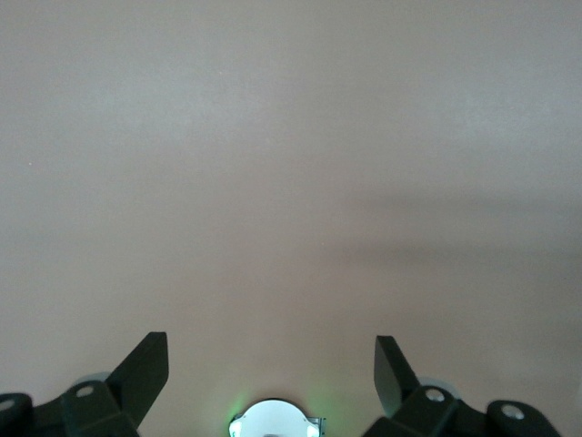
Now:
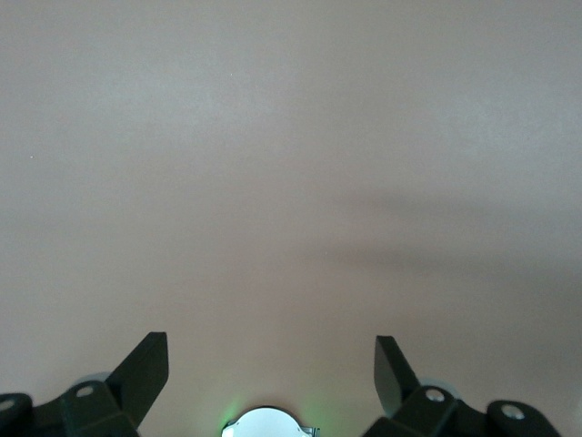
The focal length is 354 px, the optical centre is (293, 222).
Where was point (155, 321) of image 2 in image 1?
[158, 322]
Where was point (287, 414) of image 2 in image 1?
[293, 406]
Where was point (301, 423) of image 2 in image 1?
[307, 414]
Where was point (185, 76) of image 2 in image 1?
[175, 77]
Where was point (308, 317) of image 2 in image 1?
[309, 308]
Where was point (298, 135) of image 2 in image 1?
[289, 129]
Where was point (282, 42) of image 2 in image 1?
[269, 38]
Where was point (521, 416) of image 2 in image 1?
on the gripper
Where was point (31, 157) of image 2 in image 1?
[28, 163]
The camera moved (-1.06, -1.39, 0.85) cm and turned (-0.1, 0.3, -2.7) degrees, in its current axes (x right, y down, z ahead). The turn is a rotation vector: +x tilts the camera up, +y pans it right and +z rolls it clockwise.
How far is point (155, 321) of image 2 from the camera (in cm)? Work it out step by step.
In image 1: (158, 322)
Lens distortion: small
Corrected for the turn = (158, 322) rotated by (0.1, -0.3, 2.7) degrees = (151, 315)
Parallax in y = 315 - 321 = -6 px, too small to triangulate
Depth by eye: about 68.2 cm
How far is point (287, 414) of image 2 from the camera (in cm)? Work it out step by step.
In image 1: (293, 406)
Lens distortion: small
Corrected for the turn = (293, 406) rotated by (0.1, -0.3, 2.7) degrees = (283, 405)
Parallax in y = 405 - 414 = -9 px, too small to triangulate
Depth by eye: about 71.7 cm
